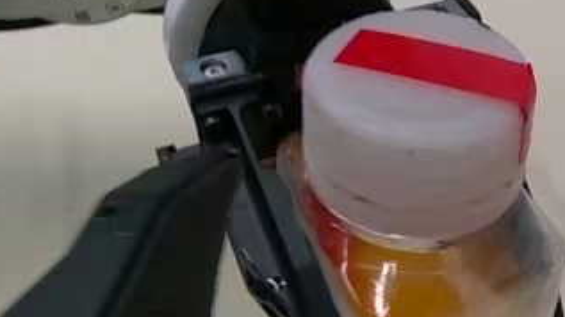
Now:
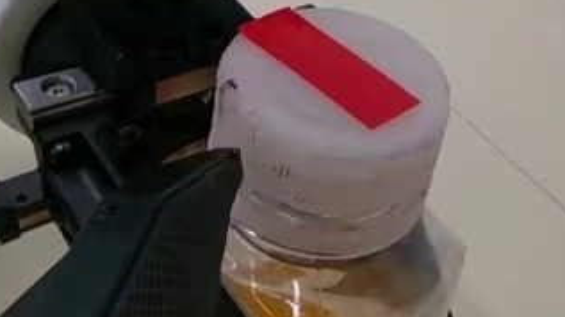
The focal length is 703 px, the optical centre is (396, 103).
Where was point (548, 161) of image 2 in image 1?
out of view
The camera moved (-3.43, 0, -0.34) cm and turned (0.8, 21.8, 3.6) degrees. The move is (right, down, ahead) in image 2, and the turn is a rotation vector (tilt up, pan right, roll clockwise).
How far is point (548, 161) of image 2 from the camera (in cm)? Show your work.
Match in image 1: out of view, so can't triangulate
Depth by eye: about 40.6 cm
